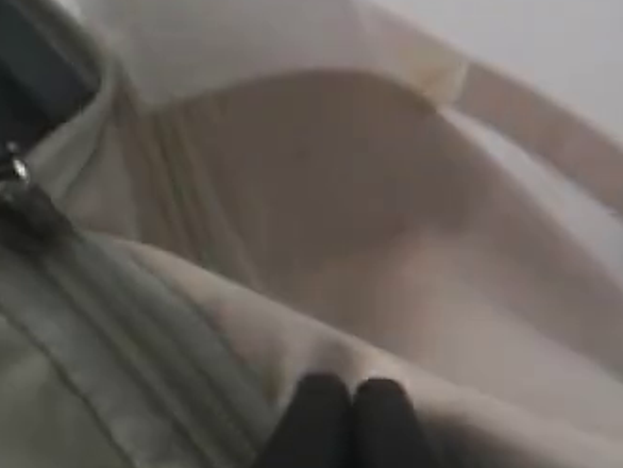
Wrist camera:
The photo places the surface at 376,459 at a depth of 9.5 centimetres.
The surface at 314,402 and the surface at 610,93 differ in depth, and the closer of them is the surface at 314,402.
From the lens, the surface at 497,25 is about 33.0 centimetres away.
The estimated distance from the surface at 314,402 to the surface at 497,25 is 25.0 centimetres.
